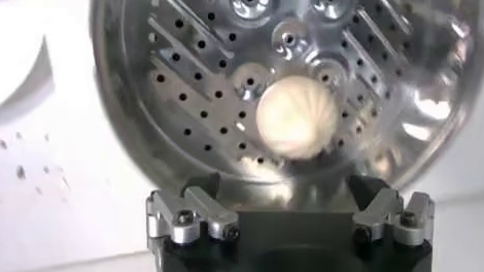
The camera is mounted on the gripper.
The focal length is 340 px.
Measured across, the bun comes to 0.071 m.
